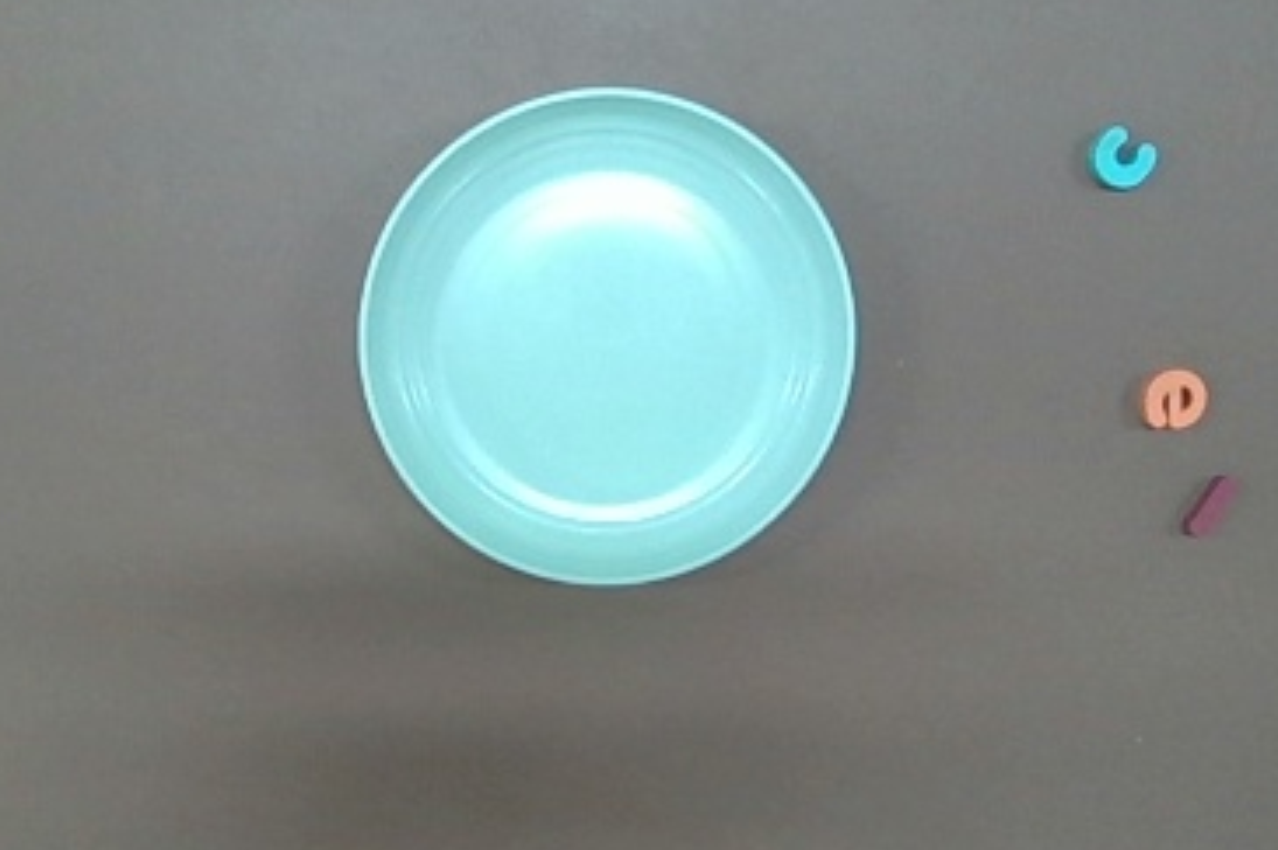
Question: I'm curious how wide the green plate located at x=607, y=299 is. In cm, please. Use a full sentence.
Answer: The estimated width of the green plate located at x=607, y=299 is 19.4 cm.

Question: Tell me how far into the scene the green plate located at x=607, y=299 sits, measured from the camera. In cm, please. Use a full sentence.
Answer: Judging by eye, the green plate located at x=607, y=299 is 55.2 cm from the camera.

